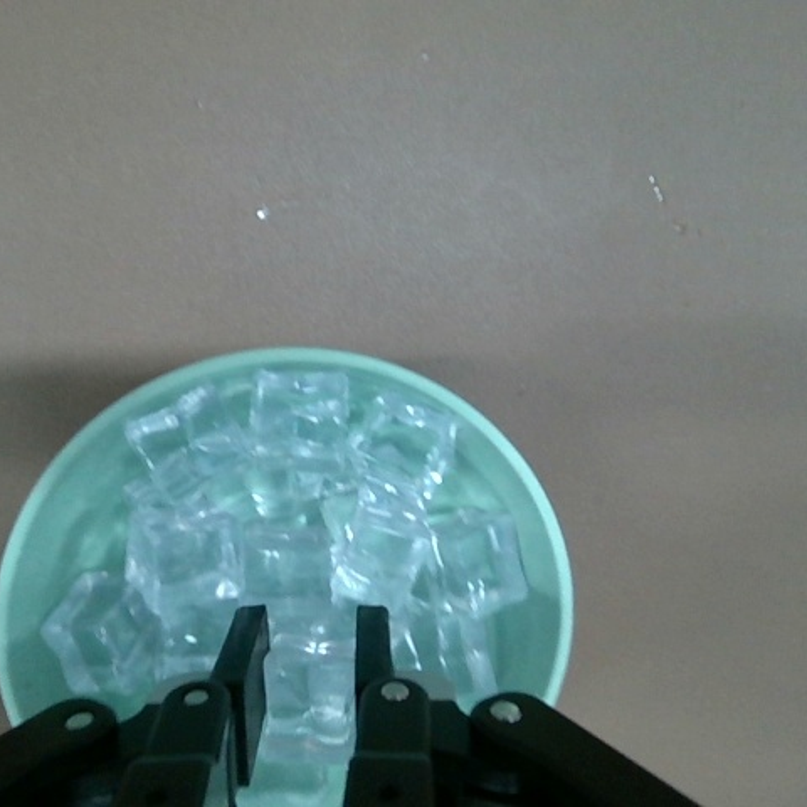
Input: width of the ice cube at (x=184, y=562)? A rough figure will do.
Output: Around 1 in across.
Input: What is the distance between the ice cube at (x=184, y=562) and the pale green bowl at (x=68, y=533), measured point to point? A rough figure will do.
Output: 1 in
